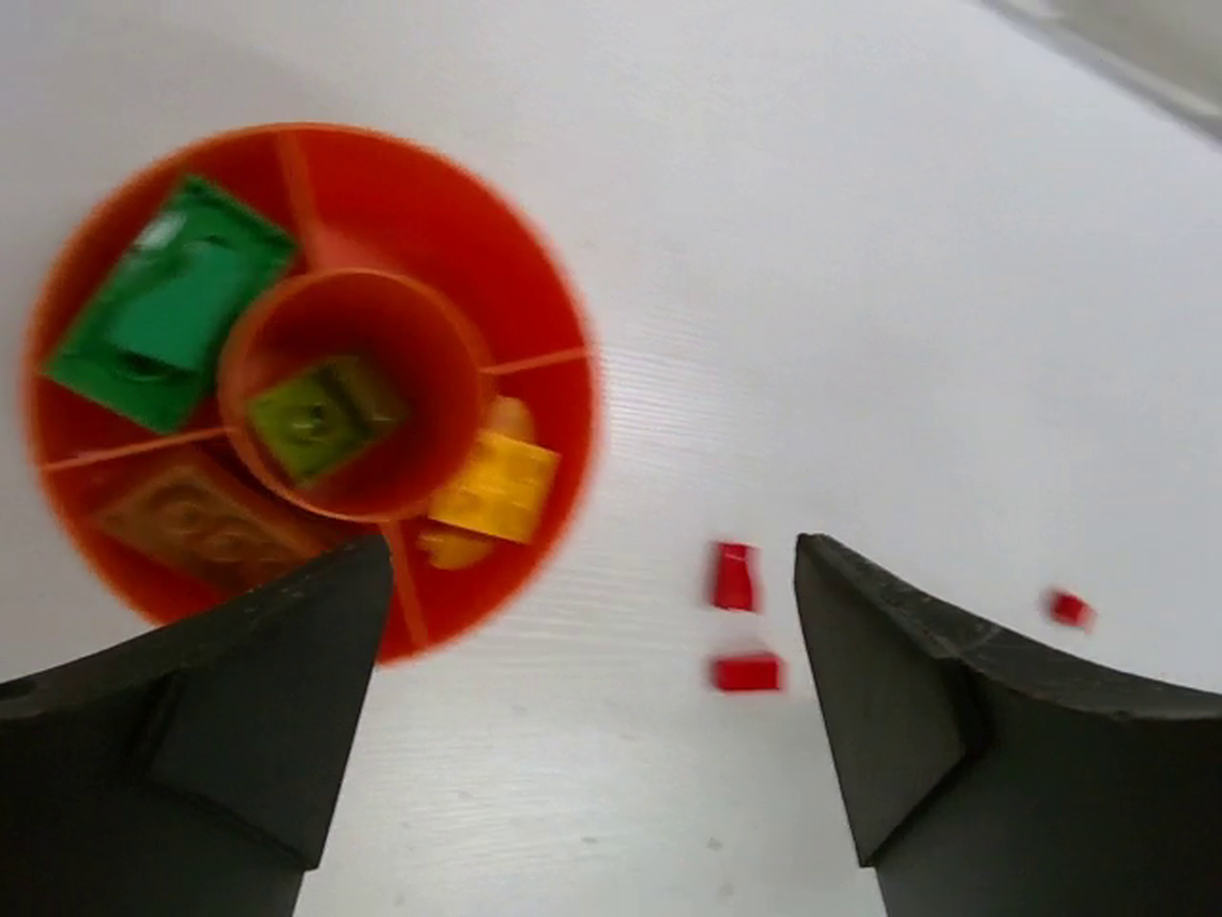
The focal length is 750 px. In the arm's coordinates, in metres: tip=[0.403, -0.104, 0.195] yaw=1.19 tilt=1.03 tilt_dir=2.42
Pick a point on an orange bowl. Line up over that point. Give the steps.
Orange bowl: at (379, 209)
Where the gripper would land: (439, 537)
Offset right in the picture ~ -0.022 m
Offset up in the picture ~ 0.101 m
Picture right, in the arm's axes = (cos(yaw), sin(yaw)) = (cos(1.19), sin(1.19)) = (0.372, 0.928)
Picture up, in the arm's axes = (-sin(yaw), cos(yaw)) = (-0.928, 0.372)
Move = offset right * picture right + offset up * picture up = -0.022 * (0.372, 0.928) + 0.101 * (-0.928, 0.372) = (-0.102, 0.017) m
Goal = tip + move = (0.403, -0.104) + (-0.102, 0.017) = (0.301, -0.087) m
Distance to move = sqrt((-0.102)**2 + 0.017**2) = 0.103 m
Lined up before moving (within 0.02 m)? 0.103 >= 0.02, so no
